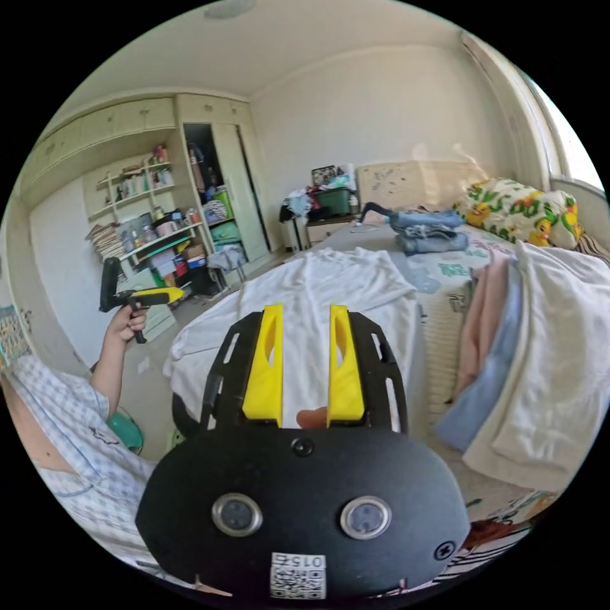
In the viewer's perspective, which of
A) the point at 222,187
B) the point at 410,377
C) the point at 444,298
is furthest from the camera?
the point at 222,187

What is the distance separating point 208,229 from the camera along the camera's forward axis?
2050 mm

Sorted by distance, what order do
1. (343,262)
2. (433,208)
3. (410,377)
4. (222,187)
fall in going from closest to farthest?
(410,377) → (343,262) → (433,208) → (222,187)

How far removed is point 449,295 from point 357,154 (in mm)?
2458

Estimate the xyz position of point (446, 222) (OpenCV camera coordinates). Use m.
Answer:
(0.546, -0.336, 0.512)

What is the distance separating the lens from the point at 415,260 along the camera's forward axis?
1.829ft

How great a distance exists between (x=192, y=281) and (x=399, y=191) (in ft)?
9.594

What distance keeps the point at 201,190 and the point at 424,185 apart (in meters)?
2.707

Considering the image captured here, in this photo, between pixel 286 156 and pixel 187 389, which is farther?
pixel 286 156

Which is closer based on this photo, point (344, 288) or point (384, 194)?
point (344, 288)

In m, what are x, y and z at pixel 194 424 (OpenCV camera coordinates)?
(-0.216, 0.223, 0.269)

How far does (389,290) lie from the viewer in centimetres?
39.0

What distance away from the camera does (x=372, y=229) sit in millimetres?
1153

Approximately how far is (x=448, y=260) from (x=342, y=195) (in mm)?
1834

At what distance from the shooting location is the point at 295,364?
27.6 cm

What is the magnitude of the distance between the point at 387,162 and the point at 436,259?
2050mm

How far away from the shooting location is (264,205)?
2.535m

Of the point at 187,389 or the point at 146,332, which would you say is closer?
the point at 187,389

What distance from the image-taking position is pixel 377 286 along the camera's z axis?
42.9cm

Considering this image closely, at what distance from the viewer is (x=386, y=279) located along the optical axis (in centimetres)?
44.1

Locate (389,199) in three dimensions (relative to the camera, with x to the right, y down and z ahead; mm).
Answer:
(1037, -1337, 1793)

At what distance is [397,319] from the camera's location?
317 millimetres

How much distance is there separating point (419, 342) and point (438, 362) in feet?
0.165
